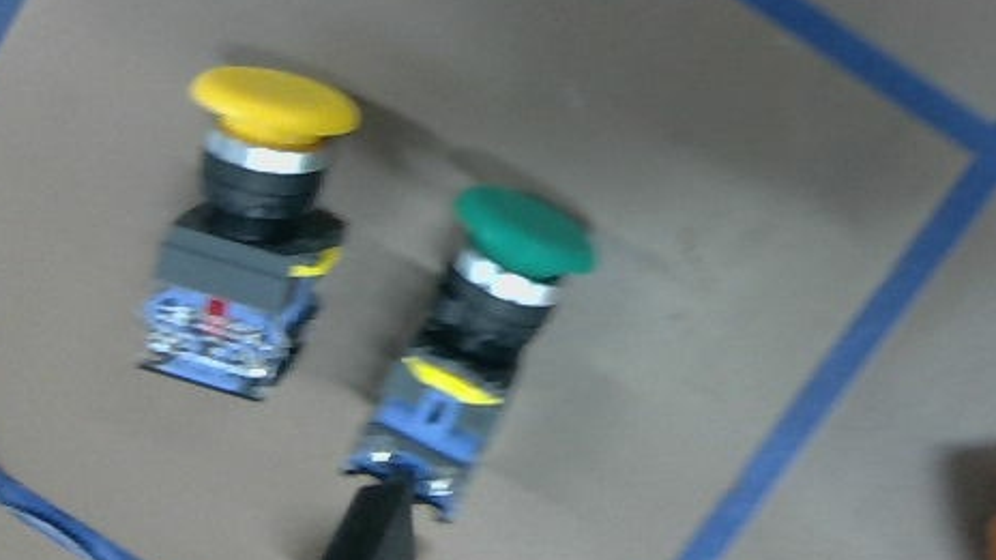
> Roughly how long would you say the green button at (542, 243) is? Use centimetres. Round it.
4 centimetres
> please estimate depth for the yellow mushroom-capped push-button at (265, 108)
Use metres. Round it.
0.24 metres
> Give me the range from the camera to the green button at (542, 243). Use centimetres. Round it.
24 centimetres
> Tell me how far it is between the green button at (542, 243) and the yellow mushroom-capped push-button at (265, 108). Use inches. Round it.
3 inches
